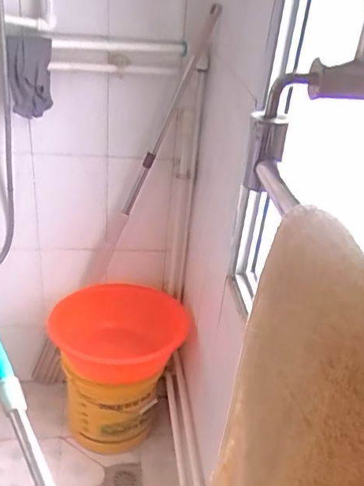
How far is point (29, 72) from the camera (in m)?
1.097
